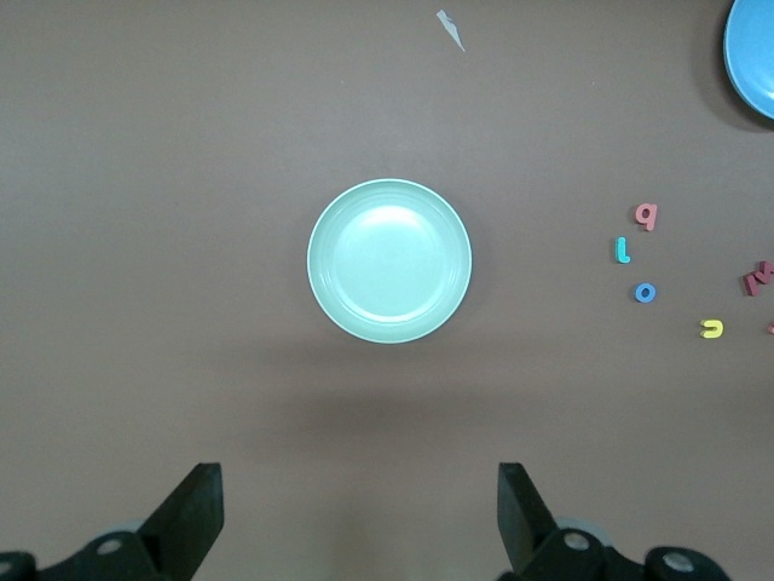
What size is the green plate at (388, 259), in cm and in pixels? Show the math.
Actual size ≈ 19.6 cm
Edge pixels: (389, 179), (389, 343)
Size in pixels = 343 − 179 = 164 px
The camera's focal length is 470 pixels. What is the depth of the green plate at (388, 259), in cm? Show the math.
Depth = focal length × actual size ÷ size in pixels = 470 × 19.6 ÷ 164 = 56.2 cm
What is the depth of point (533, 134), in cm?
56.5
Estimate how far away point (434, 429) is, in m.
0.614
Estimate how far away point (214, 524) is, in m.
0.142
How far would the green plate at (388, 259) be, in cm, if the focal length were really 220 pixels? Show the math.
Depth = focal length × actual size ÷ size in pixels = 220 × 19.6 ÷ 164 = 26.3 cm
